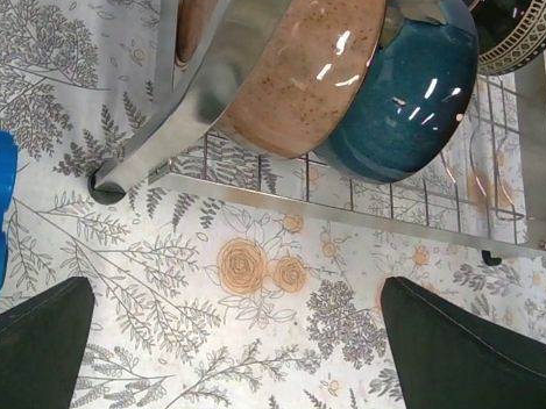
1. The spot at pixel column 227, row 133 and the spot at pixel column 165, row 220: which one is nearer to the camera?
Of the spot at pixel column 227, row 133 and the spot at pixel column 165, row 220, the lower depth value goes to the spot at pixel column 227, row 133.
2. Of the spot at pixel column 411, row 207 and the spot at pixel column 248, row 231, which lies nearer to the camera?
Comparing the spot at pixel column 411, row 207 with the spot at pixel column 248, row 231, the nearer to the camera is the spot at pixel column 248, row 231.
3. Guess how far the spot at pixel column 277, row 341 is from the lens.
Measured from the camera, the spot at pixel column 277, row 341 is 35.1 centimetres away.
4. Need depth of the spot at pixel column 93, row 396 from the camera.
The spot at pixel column 93, row 396 has a depth from the camera of 27.7 centimetres.
5. Give me the depth of the spot at pixel column 341, row 306.
The picture puts the spot at pixel column 341, row 306 at a depth of 38.9 centimetres.
